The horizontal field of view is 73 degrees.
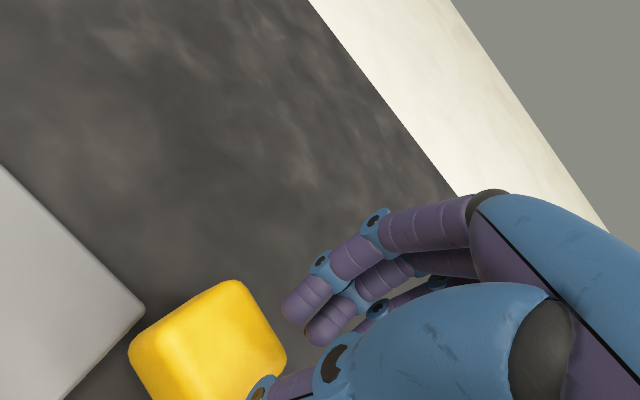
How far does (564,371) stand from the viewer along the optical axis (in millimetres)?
73

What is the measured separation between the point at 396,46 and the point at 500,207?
268.0 centimetres

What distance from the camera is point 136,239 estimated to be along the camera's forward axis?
22.6 centimetres

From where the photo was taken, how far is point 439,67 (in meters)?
2.958

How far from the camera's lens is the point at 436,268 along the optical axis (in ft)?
0.570

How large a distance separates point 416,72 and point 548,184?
1.737 metres

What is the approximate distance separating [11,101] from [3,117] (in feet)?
0.034

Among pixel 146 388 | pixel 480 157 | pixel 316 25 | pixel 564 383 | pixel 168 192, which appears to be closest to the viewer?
pixel 564 383

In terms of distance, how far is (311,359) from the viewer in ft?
0.887

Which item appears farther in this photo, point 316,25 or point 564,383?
point 316,25

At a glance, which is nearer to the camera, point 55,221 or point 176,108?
point 55,221

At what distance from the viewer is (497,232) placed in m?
0.107

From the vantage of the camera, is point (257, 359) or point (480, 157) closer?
point (257, 359)

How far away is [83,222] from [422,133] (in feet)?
7.480

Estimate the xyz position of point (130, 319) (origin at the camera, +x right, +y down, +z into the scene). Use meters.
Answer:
(-0.087, 0.055, 0.200)

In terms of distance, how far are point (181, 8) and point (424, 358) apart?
31.1 centimetres

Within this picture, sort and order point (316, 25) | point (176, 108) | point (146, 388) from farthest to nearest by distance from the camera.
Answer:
point (316, 25) → point (176, 108) → point (146, 388)

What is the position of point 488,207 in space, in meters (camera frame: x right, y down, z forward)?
(0.046, 0.002, 0.119)

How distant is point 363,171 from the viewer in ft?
1.291

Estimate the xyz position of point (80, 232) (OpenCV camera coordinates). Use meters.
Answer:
(-0.114, 0.016, 0.208)

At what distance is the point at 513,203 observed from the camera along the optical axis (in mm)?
114

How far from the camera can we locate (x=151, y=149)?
0.831 ft

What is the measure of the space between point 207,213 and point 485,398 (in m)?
0.208
